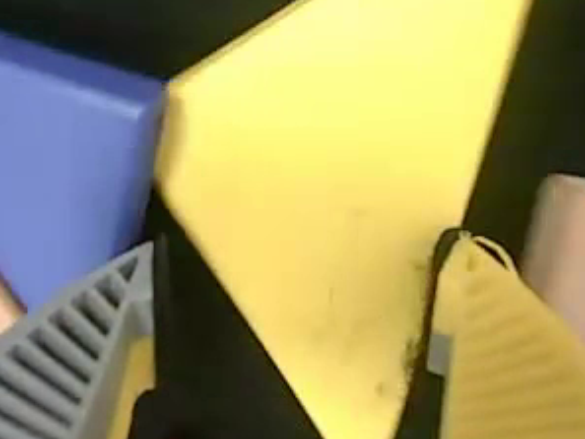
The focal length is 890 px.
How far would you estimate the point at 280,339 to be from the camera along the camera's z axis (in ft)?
0.436

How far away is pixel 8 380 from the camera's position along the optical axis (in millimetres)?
96

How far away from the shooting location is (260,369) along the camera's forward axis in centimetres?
13.5

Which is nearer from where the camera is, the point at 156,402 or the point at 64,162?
the point at 64,162

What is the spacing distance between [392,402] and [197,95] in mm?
55

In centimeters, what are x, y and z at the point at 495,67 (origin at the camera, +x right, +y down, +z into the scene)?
(2.8, -2.1, 12.4)

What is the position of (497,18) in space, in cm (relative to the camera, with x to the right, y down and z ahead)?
(2.8, -2.7, 12.2)

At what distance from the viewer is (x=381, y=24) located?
12.0 cm

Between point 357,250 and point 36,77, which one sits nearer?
point 36,77

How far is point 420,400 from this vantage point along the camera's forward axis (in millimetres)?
140

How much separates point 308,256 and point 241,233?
1.0 centimetres

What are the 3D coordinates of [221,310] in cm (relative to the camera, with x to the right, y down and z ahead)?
(-1.0, 1.3, 13.2)

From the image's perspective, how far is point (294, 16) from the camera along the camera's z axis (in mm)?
118

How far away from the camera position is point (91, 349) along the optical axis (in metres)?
0.105

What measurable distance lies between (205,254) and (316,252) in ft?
0.052

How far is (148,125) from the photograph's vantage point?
0.113m

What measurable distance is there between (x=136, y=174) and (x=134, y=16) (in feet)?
0.068

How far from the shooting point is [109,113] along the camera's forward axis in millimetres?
112

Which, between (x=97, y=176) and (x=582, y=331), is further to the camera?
(x=582, y=331)

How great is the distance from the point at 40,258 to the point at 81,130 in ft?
0.063
